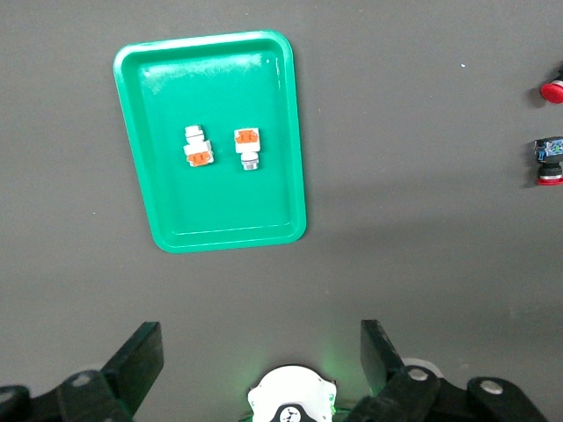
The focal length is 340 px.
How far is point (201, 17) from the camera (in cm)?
50.1
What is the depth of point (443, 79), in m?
0.528
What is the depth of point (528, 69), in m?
0.524
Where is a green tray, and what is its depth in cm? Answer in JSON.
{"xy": [227, 83], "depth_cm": 53.0}
